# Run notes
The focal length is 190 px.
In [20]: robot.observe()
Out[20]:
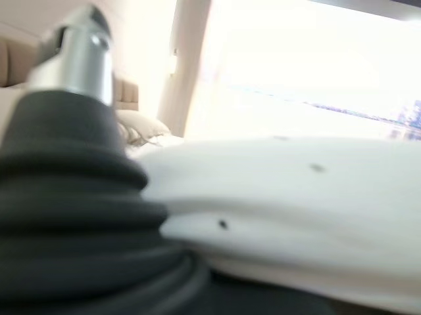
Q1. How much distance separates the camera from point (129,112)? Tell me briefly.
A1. That's 1.48 m.

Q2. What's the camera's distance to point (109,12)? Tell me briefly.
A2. Around 1.37 m.

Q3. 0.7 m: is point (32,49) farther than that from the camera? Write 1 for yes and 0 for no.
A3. 1

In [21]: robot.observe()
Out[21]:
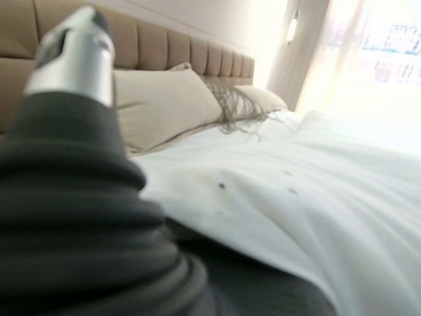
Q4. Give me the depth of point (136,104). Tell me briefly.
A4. It's about 0.66 m away.

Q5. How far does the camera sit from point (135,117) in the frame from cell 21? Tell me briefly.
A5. 0.65 m.

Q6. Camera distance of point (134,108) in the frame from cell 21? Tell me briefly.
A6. Estimated at 0.65 m.

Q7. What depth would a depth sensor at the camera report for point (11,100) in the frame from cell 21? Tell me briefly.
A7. Roughly 0.55 m from the viewpoint.

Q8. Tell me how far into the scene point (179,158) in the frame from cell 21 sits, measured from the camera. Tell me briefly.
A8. Its depth is about 0.60 m.

